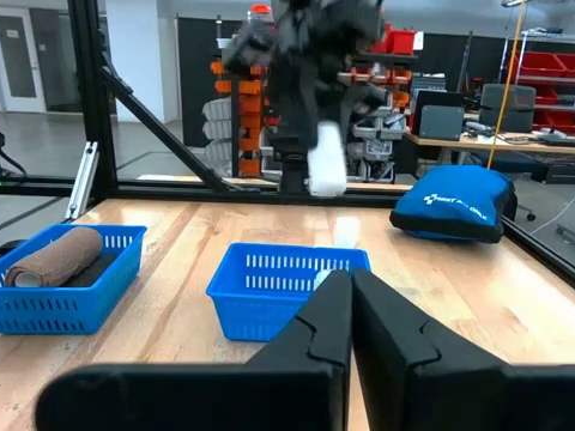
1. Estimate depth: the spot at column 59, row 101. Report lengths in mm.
That's 4381 mm.
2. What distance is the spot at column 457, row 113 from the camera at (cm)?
The spot at column 457, row 113 sits about 211.6 cm away.
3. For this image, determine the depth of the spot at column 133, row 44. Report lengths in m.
Close to 4.068 m.
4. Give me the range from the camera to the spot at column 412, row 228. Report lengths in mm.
About 601 mm.
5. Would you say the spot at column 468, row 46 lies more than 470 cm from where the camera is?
No
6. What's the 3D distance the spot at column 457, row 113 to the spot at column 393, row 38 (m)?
I get 0.538 m.
